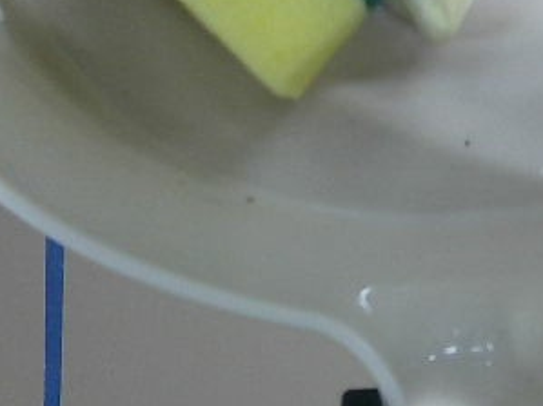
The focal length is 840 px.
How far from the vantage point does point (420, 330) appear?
5.80 inches

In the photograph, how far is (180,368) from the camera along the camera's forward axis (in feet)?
1.693

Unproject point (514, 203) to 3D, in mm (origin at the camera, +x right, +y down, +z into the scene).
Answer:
(55, 0, 187)

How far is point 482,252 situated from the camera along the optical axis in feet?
0.565

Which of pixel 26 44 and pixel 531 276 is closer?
pixel 531 276

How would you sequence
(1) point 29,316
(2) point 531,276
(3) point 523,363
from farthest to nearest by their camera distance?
1. (1) point 29,316
2. (2) point 531,276
3. (3) point 523,363

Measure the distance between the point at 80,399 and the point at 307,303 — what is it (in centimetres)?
40.7

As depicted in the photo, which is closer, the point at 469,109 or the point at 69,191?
the point at 69,191

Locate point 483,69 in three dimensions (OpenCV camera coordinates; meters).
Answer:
(0.050, -0.032, 0.197)

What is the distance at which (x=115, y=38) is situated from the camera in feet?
0.633

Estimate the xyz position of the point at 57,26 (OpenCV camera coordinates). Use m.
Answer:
(-0.045, -0.037, 0.190)

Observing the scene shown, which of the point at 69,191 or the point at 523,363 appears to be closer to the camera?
the point at 523,363

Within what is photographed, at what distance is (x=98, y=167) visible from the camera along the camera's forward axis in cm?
17.5

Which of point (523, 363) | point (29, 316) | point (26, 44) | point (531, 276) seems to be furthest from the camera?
point (29, 316)

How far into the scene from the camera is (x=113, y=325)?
1.651ft

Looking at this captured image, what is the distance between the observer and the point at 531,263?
0.166 meters

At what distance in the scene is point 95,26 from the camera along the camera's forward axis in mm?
192

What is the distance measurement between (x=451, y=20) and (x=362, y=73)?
2.4 cm

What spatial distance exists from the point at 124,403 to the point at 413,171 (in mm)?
382

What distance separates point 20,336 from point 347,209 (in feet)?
1.209

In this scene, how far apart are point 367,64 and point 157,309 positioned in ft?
1.063

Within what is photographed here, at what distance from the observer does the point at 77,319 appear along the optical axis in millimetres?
503
